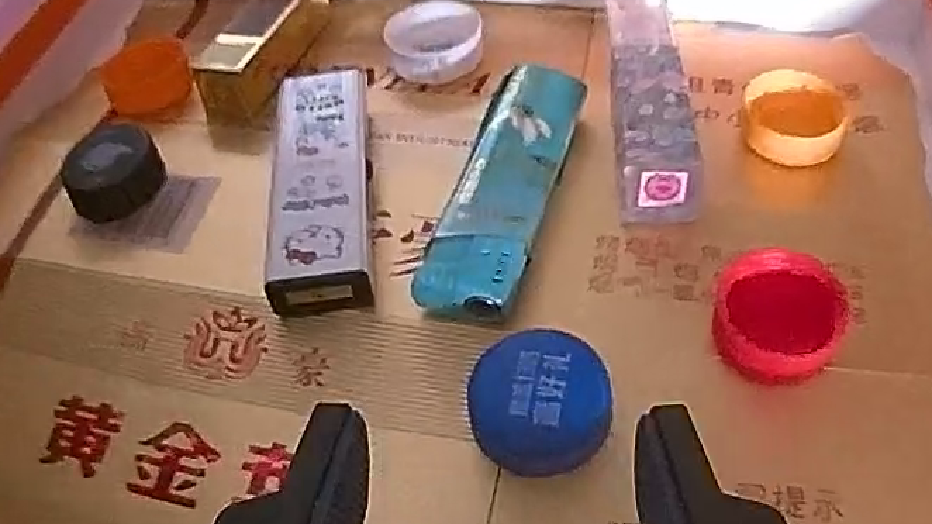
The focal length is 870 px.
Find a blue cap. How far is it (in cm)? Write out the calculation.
Pixel: (542, 385)
Edge pixels: (539, 328), (539, 475)
Size in the image = 475 - 328 = 147 px
Actual size ≈ 3.0 cm
Distance = focal length * actual size / size in the image = 870 * 3.0 / 147 = 17.8 cm
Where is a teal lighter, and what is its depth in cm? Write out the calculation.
Pixel: (480, 245)
Edge pixels: (460, 180), (545, 210)
Size in the image = sqrt((545 - 460)^2 + (210 - 180)^2) = 90 px
Actual size ≈ 2.2 cm
Distance = focal length * actual size / size in the image = 870 * 2.2 / 90 = 21.3 cm
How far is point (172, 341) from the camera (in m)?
0.200
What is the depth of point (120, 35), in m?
0.303
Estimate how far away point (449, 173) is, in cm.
23.1
